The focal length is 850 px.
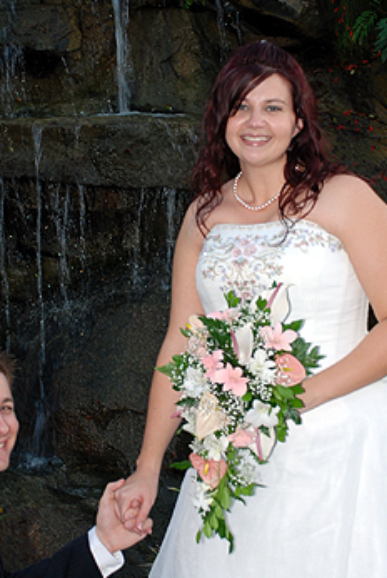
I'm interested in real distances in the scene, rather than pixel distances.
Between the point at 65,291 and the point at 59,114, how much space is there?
146 cm

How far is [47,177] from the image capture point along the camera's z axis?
6064 mm

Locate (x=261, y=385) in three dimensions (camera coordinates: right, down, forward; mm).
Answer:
(175, 249, 2228)

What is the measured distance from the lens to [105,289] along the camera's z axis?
267 inches

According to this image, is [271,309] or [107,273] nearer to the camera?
[271,309]

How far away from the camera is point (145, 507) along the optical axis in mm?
2697

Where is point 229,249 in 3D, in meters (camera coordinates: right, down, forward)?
(0.11, -0.13, 2.72)

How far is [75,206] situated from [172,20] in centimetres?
202

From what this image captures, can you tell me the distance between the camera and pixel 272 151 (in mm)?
2694

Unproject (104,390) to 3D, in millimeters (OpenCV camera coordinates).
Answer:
(-653, 735, 6193)

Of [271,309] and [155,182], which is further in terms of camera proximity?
[155,182]

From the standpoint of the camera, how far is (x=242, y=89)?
2.68 metres

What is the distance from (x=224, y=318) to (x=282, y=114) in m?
0.74

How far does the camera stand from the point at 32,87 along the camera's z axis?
6986 millimetres

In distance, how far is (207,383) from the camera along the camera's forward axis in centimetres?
228

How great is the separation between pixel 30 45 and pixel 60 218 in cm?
145

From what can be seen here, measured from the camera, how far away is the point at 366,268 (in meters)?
2.59

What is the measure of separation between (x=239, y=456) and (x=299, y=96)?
45.8 inches

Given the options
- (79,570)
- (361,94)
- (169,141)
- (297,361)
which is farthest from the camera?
(361,94)

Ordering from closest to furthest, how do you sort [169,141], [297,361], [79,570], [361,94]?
1. [297,361]
2. [79,570]
3. [169,141]
4. [361,94]

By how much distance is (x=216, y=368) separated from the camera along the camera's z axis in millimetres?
2250

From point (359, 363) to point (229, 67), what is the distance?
1039 millimetres
